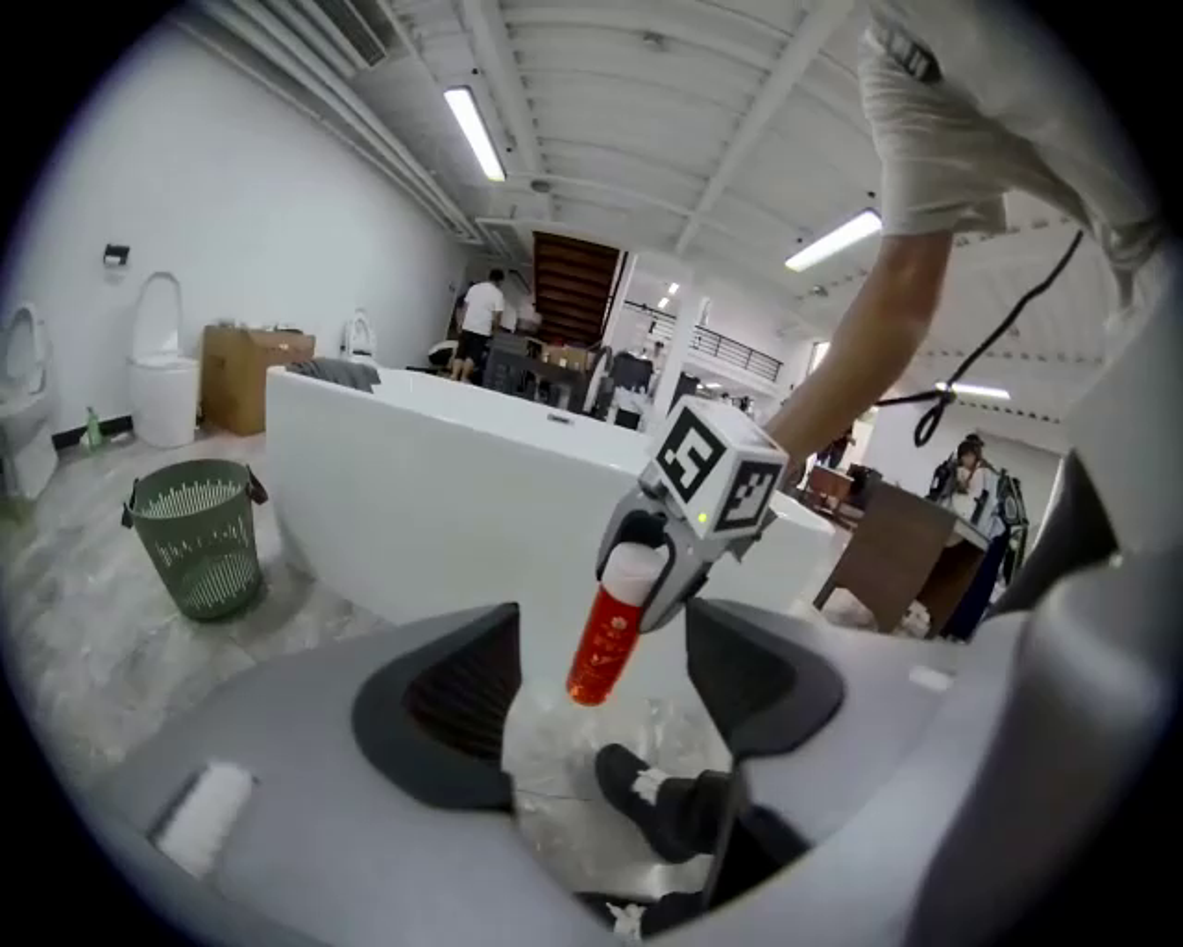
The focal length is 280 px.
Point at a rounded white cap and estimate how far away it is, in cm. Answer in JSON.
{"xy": [634, 566], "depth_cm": 25.2}
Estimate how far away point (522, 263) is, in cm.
413.5
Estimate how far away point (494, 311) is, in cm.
326.1
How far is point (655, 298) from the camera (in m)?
4.734
